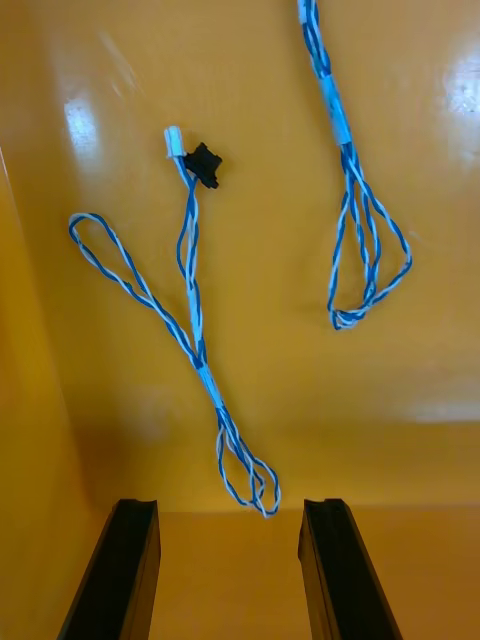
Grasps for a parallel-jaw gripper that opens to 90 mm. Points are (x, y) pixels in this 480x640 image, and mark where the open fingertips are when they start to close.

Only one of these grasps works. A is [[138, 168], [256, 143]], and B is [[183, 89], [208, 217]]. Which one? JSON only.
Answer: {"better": "A", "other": "slips"}

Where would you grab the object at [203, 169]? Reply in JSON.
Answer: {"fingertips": [[137, 147], [252, 170]]}

